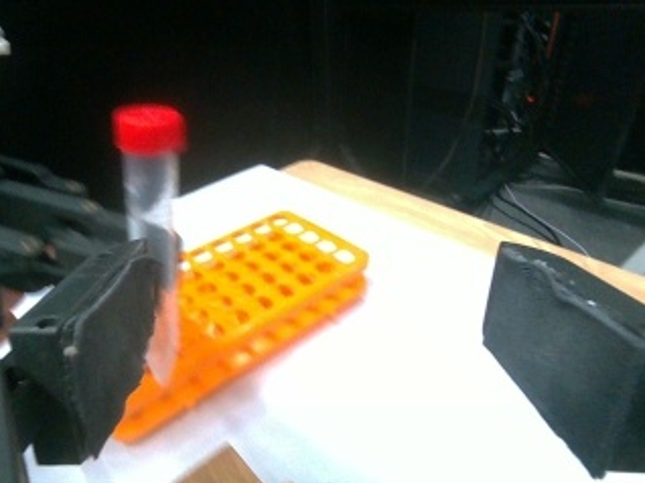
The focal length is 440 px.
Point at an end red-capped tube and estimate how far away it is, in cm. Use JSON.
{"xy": [149, 124], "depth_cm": 14.0}
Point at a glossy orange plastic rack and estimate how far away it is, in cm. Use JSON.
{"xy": [270, 279], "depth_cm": 36.7}
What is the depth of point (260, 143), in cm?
151.6
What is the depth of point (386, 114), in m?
1.522
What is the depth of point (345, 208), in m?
0.547
